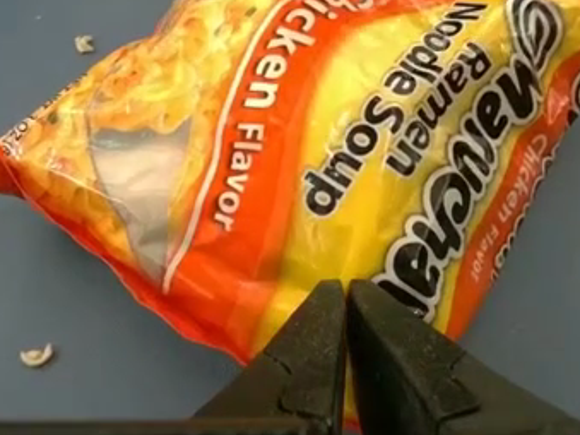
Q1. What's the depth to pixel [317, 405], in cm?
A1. 6.1 centimeters

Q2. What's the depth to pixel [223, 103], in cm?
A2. 11.1 centimeters

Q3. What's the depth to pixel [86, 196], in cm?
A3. 10.8 centimeters

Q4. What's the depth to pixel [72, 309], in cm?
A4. 12.1 centimeters

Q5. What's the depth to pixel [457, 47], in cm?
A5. 11.2 centimeters

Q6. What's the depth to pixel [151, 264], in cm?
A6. 10.4 centimeters

